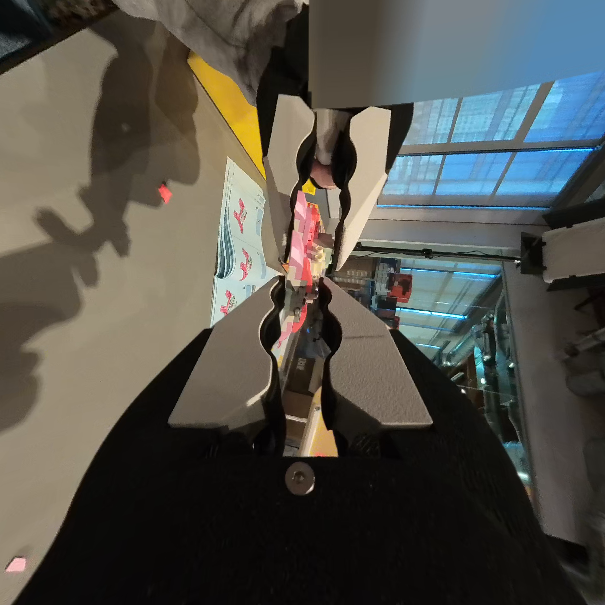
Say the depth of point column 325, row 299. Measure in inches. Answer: Judging by eye, point column 325, row 299 is 4.7 inches from the camera.
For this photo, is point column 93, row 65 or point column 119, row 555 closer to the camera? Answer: Looking at point column 93, row 65 and point column 119, row 555, the camera sits closer to point column 119, row 555.
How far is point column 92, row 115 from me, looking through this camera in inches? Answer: The z-distance from the camera to point column 92, row 115 is 9.0 inches.
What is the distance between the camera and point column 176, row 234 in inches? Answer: The distance from the camera to point column 176, row 234 is 13.2 inches.
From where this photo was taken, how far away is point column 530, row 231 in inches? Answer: The z-distance from the camera to point column 530, row 231 is 126.4 inches.
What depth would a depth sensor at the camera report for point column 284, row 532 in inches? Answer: Seen from the camera, point column 284, row 532 lies at a depth of 1.7 inches.
